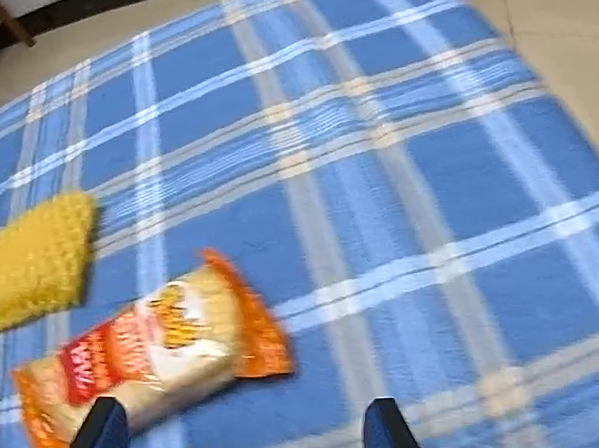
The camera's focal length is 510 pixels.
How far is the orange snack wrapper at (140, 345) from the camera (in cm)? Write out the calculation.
Actual span ~ 3.8 cm
Edges: (125, 307), (167, 415)
Apparent span = sqrt((167 - 125)**2 + (415 - 307)**2) = 116 px
Depth = focal length * actual span / apparent span = 510 * 3.8 / 116 = 16.7 cm
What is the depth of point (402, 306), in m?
0.16
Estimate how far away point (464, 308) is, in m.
0.15
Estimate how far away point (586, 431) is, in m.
0.12
